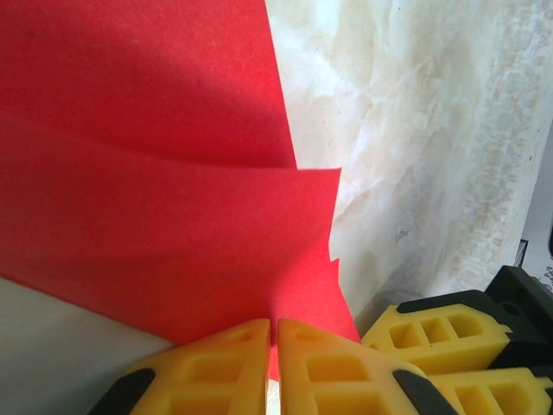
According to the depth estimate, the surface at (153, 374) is 62 millimetres from the camera.
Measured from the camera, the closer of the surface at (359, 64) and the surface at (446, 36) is the surface at (359, 64).
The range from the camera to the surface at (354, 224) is 120 millimetres.
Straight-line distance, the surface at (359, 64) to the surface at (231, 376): 89 millimetres.
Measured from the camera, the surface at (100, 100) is 53 millimetres away.
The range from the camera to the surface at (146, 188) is 61 millimetres.
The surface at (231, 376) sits 71 millimetres from the camera.
